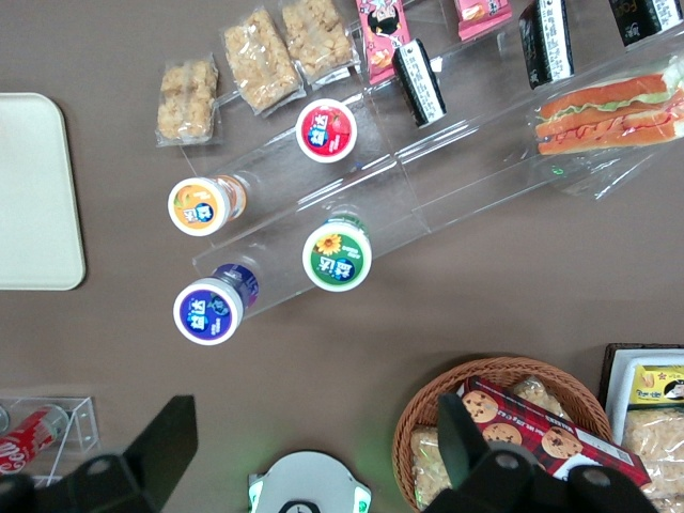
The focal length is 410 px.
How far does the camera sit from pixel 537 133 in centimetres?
37.1

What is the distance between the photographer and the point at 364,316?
581 mm

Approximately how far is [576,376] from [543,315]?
0.108m

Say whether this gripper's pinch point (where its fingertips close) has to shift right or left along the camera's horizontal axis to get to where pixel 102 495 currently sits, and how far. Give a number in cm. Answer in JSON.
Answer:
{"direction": "left", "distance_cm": 4.2}

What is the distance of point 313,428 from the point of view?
0.623 metres

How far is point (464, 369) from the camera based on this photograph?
536 millimetres

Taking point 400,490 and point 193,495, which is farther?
point 193,495

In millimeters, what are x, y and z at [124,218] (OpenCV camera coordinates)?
(-308, -54, 567)

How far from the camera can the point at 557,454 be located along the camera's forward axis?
49.8 centimetres

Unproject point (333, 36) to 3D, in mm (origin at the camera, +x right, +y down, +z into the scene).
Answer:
(-14, -247, 459)

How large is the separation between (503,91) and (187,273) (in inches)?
19.01

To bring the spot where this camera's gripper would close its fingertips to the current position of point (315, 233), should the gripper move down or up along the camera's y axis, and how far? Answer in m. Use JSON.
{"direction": "up", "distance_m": 0.072}

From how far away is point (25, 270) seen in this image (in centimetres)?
58.7

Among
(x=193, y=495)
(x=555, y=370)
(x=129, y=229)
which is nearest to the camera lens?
(x=555, y=370)

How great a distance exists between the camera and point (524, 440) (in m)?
0.503

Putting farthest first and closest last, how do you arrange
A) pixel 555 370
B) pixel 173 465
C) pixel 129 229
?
pixel 129 229 > pixel 555 370 > pixel 173 465

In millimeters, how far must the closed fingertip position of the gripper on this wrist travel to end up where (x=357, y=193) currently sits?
272

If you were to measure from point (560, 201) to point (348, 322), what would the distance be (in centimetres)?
32.5

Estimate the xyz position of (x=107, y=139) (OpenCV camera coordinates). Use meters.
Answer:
(-0.320, -0.157, 0.546)

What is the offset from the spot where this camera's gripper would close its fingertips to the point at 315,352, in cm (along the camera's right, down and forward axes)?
(-3.5, 8.4, 44.1)

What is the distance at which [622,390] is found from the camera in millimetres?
537

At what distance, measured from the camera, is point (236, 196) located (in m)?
0.437

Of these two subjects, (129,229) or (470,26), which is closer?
(470,26)

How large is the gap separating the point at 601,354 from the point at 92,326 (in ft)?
2.417

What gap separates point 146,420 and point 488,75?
693mm

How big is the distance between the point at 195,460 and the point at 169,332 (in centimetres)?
21.5
